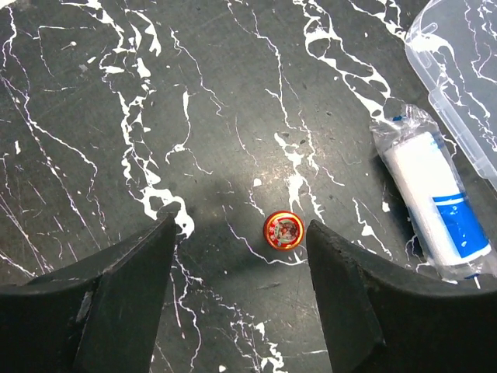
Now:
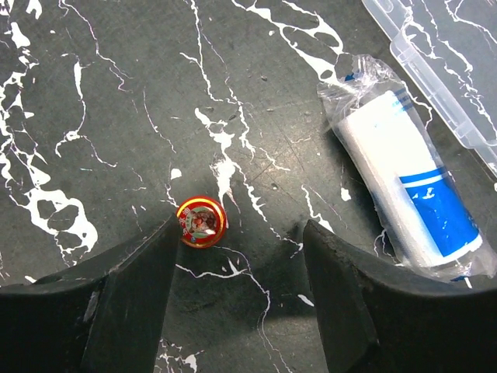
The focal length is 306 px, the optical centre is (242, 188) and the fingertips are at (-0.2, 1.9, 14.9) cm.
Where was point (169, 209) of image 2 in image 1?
[251, 209]
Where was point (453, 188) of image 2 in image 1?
[471, 208]
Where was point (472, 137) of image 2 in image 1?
[487, 170]
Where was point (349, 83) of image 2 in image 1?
[396, 123]
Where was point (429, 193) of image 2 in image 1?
[453, 211]
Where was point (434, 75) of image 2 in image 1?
[460, 120]
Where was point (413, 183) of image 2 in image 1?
[442, 202]
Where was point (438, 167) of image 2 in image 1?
[461, 191]
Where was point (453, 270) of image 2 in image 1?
[468, 269]
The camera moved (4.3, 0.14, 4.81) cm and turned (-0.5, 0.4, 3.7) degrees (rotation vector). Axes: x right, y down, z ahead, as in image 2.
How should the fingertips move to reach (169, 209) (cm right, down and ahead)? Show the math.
Match in image 1: (251, 209)
Lens distortion: small
Without the rotation = (251, 209) rotated by (0.5, -0.4, -3.7) degrees = (250, 206)
Disparity in x = 250 − 169 = 81 px
Pixels from centre = 250 − 242 = 8 px
Depth = (focal length × move right − pixels from centre × move ahead) / disparity = (306 × 4.3 − 8 × 4.81) / 81 = (1315.8 − 38.48) / 81 = 1277.32 / 81 = 15.8 cm
Right of the camera = (x − centre x) × depth / focal length = (169 − 242) × 15.8 / 306 = -3.8 cm
Down from the camera = (y − centre y) × depth / focal length = (209 − 188) × 15.8 / 306 = 1.1 cm
From the fingertips = (right, down, depth) − fingertips = (-3.8, 1.1, 15.8) − (-0.2, 1.9, 14.9) = (-3.6, -0.8, 0.9) cm
Between the fingers? maybe
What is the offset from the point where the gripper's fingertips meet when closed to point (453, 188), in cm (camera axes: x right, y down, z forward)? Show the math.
Match in image 1: (471, 208)
Lens distortion: small, but the parallax is too slight for a reliable depth
Depth ≈ 13.8 cm
Right of the camera = (x − centre x) × depth / focal length = (453 − 242) × 13.8 / 306 = 9.5 cm
Down from the camera = (y − centre y) × depth / focal length = (188 − 188) × 13.8 / 306 = 0.0 cm
From the fingertips = (right, down, depth) − fingertips = (9.5, 0.0, 13.8) − (-0.2, 1.9, 14.9) = (9.7, -1.9, -1.1) cm
Between the fingers? no
